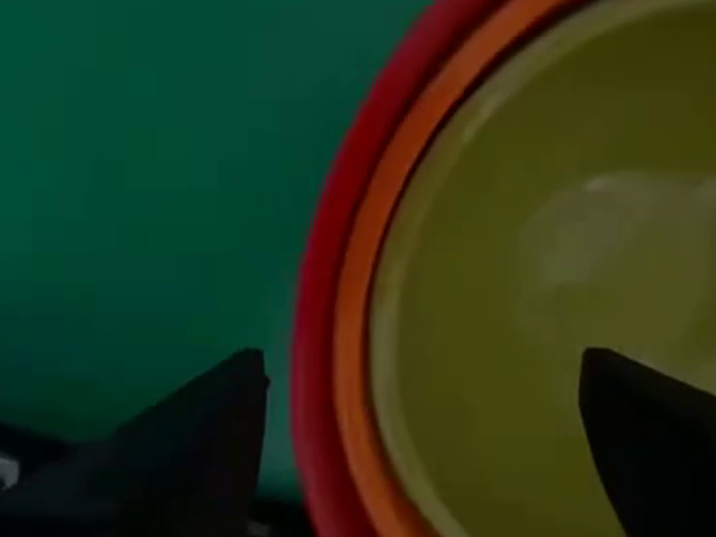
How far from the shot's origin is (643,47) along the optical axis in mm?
174

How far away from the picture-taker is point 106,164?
23.9cm

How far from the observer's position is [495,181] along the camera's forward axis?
0.662ft

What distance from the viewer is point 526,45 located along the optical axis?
6.34 inches

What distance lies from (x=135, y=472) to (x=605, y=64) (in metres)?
0.168

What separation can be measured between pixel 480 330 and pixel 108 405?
15.6 centimetres

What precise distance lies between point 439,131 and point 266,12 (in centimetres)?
10.6

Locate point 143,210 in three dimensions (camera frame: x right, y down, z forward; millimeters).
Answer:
(-83, -22, 244)

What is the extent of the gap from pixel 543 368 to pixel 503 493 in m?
0.048

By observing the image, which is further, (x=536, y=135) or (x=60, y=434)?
(x=60, y=434)

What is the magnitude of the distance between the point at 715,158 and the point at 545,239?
6.3 centimetres

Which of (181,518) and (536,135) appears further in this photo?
(536,135)

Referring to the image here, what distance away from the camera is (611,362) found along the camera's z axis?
0.096 m

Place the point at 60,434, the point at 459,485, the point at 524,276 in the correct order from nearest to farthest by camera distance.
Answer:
the point at 459,485, the point at 524,276, the point at 60,434

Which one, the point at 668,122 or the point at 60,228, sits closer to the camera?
the point at 668,122

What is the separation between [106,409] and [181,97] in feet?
0.430

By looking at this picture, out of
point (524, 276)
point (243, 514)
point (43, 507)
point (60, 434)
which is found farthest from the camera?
point (60, 434)

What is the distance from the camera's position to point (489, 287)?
217 mm

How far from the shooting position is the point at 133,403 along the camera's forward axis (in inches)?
10.29

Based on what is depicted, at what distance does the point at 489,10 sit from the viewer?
15.3 cm

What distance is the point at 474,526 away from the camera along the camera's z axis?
0.615 ft

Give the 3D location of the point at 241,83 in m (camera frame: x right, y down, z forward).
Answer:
(-0.044, -0.070, 0.236)

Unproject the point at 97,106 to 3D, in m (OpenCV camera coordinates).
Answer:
(-0.097, -0.060, 0.234)
